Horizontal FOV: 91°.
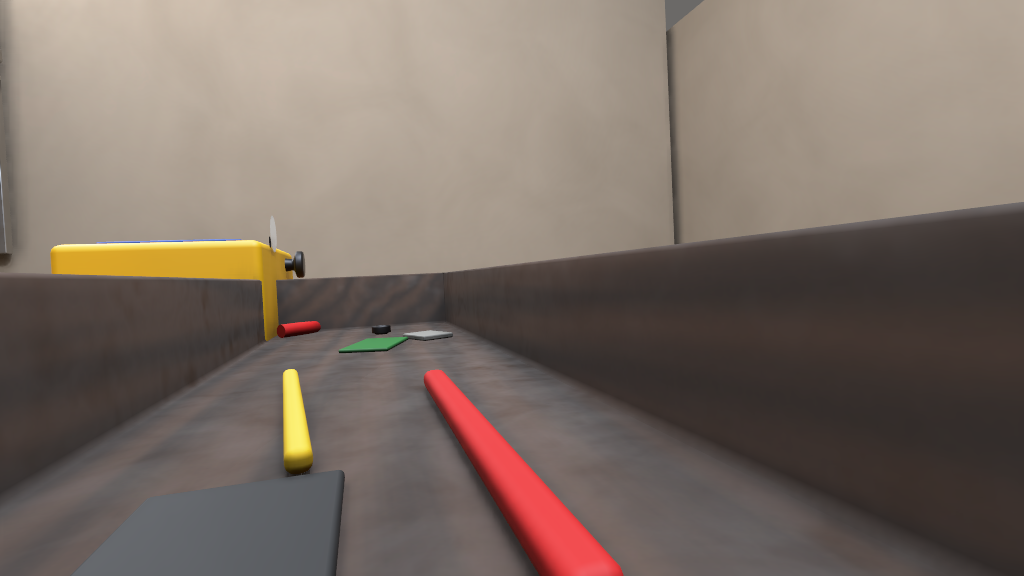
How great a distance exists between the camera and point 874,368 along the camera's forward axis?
128mm

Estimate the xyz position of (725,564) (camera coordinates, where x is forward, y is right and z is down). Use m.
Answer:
(0.118, 0.050, 0.064)

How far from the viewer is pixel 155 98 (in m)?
1.57

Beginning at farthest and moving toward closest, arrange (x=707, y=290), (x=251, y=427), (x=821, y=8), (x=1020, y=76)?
(x=821, y=8), (x=1020, y=76), (x=251, y=427), (x=707, y=290)

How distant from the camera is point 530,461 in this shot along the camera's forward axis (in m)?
0.19

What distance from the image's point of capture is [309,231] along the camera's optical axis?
1703 mm

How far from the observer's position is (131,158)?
155.8 centimetres

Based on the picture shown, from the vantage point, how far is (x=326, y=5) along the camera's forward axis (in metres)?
1.71

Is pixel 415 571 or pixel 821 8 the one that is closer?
pixel 415 571

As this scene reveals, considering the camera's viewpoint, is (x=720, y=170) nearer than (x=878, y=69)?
No

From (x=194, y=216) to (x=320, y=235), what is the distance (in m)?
0.38

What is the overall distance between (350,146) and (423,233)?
38.1 cm

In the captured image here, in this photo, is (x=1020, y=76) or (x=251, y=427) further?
(x=1020, y=76)

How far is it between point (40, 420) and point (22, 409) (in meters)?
0.01

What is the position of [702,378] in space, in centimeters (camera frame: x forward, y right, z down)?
(19.4, 7.3, 3.5)

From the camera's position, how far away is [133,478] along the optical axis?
19.1 centimetres

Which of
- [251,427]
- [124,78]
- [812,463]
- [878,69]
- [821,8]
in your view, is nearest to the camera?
[812,463]

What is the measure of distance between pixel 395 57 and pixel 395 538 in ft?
6.21

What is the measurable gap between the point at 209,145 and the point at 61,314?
5.475 ft

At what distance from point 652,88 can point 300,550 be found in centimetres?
221.5

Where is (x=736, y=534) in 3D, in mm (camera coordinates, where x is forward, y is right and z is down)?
(131, 58, 63)

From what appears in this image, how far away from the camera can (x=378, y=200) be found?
69.48 inches

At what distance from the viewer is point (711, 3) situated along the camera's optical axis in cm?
183.8
